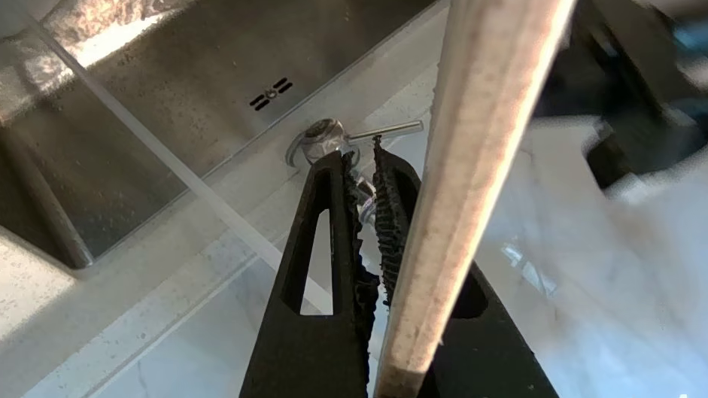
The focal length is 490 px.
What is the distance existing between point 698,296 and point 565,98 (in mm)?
409

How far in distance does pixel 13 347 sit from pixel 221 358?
0.185 metres

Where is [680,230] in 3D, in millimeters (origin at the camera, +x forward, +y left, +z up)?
(557, -358, -35)

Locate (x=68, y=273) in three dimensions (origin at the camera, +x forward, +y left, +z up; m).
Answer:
(0.389, 0.241, -0.063)

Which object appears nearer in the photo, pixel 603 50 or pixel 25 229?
pixel 603 50

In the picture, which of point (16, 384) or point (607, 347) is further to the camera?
point (607, 347)

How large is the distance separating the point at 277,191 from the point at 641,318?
1.314 ft

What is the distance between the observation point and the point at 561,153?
60.0cm

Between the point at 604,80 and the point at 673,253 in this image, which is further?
the point at 673,253

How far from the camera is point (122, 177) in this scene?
0.460 metres

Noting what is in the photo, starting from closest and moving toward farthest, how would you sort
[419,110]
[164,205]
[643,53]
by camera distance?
[643,53]
[164,205]
[419,110]

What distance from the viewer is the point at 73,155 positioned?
464 millimetres

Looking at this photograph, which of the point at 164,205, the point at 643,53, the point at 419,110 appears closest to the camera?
the point at 643,53

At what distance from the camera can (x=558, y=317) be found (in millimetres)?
511

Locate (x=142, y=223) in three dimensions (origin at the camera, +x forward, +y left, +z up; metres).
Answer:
(0.446, 0.201, -0.024)

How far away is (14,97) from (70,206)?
135 millimetres

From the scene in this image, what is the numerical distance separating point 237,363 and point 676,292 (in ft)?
1.503

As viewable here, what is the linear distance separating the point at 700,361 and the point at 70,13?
2.321 feet

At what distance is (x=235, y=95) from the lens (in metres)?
0.499

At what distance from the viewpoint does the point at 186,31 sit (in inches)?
20.74

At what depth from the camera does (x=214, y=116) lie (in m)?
0.489

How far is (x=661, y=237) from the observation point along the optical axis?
553 millimetres

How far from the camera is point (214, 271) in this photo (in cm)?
52.6
